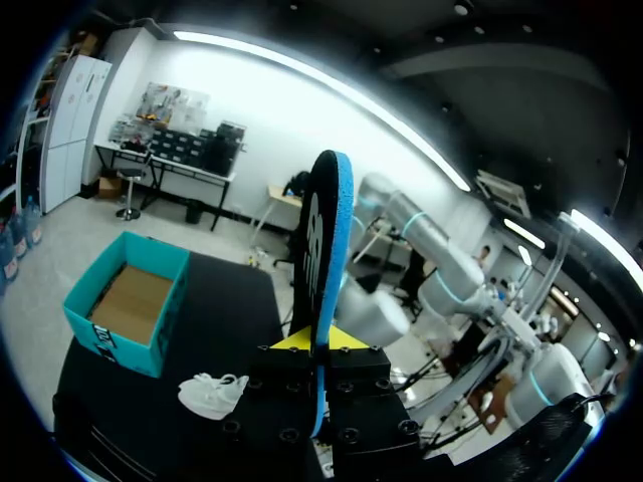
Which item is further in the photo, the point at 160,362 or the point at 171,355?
the point at 171,355

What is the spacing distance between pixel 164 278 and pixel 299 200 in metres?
2.480

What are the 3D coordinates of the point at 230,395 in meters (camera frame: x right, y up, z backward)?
(-0.196, -0.317, -0.340)

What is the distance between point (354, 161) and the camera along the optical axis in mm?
3238

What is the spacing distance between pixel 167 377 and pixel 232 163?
250.3 cm

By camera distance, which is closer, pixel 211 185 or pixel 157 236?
pixel 157 236

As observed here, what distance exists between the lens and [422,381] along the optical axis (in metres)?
1.823

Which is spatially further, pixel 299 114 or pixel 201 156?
pixel 299 114

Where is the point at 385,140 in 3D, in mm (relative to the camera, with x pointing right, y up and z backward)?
(1079, 1832, -3212)

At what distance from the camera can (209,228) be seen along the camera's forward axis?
265.4 cm

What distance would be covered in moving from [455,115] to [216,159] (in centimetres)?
378.6

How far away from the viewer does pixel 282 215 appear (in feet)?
10.951

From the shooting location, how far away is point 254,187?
297.7cm

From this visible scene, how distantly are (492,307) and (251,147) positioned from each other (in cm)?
313.8

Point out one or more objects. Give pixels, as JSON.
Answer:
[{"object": "blue insole", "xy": [327, 252]}]

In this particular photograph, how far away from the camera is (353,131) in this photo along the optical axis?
299.8 centimetres

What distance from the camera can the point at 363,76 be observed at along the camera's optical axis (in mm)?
2282

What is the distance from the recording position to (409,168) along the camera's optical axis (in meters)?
3.572
